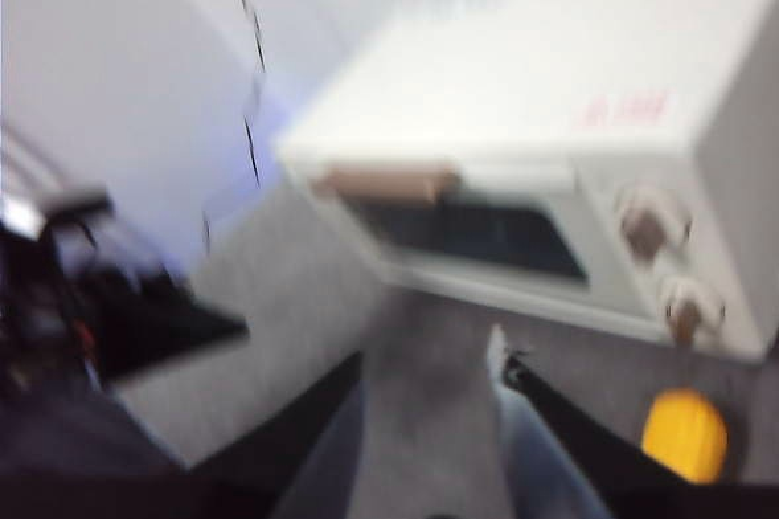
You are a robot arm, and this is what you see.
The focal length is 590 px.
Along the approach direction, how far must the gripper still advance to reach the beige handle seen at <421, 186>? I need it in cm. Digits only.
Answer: 22.1
